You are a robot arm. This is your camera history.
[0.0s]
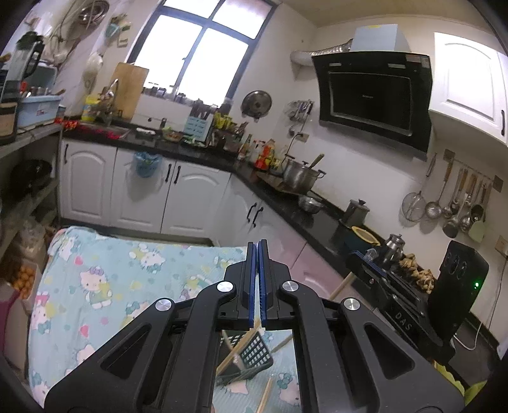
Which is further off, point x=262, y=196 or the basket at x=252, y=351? point x=262, y=196
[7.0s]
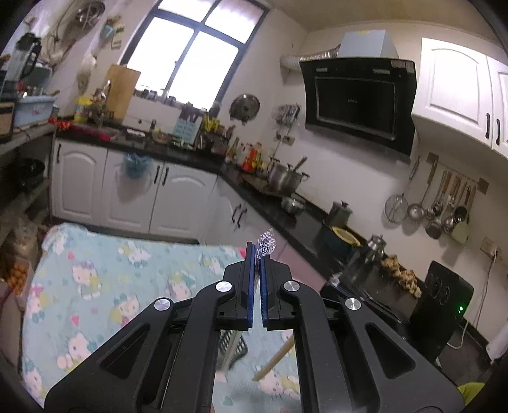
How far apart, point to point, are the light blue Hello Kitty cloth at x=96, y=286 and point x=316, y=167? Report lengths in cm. 147.4
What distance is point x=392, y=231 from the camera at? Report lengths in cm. 89.9
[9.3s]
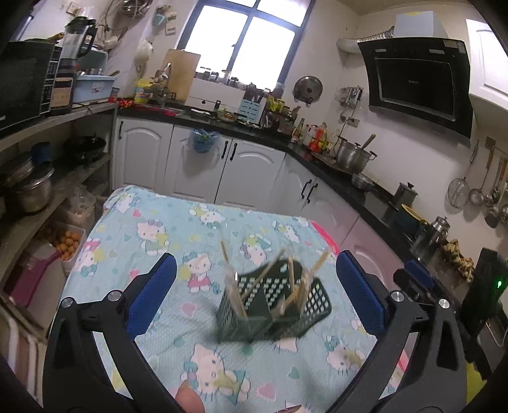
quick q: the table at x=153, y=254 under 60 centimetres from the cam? Yes
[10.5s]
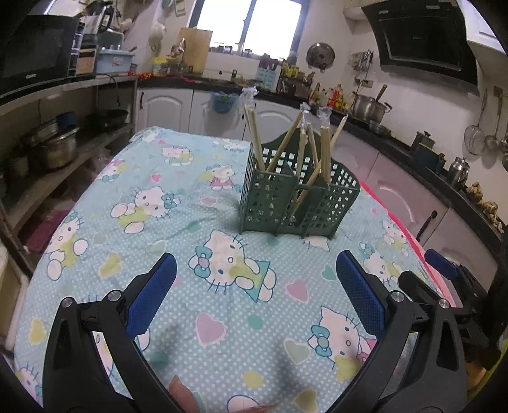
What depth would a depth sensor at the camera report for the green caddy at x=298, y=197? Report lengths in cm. 29.3
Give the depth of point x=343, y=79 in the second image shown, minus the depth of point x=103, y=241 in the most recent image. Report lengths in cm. 75.5
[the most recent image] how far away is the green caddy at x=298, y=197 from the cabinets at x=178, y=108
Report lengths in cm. 125.1
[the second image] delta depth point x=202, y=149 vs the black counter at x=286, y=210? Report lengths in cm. 67.3
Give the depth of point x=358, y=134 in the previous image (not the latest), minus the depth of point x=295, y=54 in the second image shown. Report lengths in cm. -34.7
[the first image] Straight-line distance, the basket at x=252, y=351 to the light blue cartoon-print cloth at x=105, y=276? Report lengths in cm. 40.0
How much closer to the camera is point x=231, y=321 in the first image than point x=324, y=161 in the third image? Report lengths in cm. 101.9
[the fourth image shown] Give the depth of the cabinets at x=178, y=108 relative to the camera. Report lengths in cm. 118.2
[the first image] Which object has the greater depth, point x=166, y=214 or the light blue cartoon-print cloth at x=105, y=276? point x=166, y=214
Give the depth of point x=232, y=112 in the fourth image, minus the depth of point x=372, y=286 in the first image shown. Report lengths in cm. 111.0
